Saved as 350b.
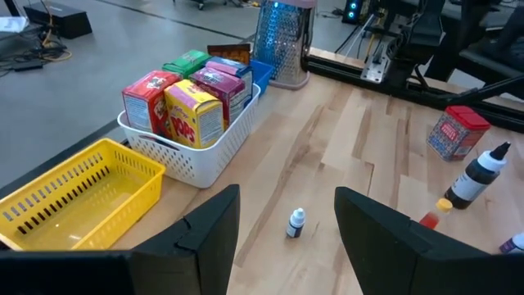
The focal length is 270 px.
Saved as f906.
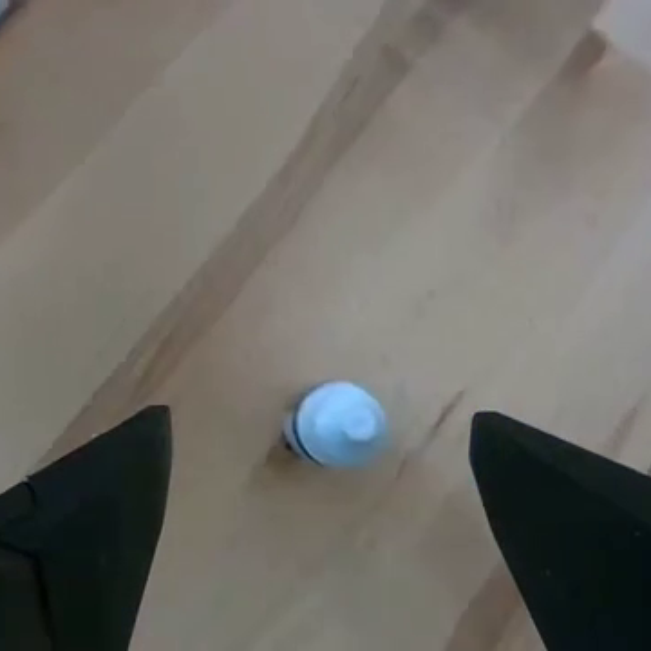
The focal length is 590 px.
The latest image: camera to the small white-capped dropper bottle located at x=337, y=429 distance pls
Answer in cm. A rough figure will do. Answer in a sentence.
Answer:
I'd say 11 cm.
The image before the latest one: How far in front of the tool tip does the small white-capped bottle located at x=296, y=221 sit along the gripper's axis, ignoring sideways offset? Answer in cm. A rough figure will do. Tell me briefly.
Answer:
18 cm more.
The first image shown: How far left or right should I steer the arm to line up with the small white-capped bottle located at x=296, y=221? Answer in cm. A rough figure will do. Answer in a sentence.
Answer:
It comes to 3 cm right.
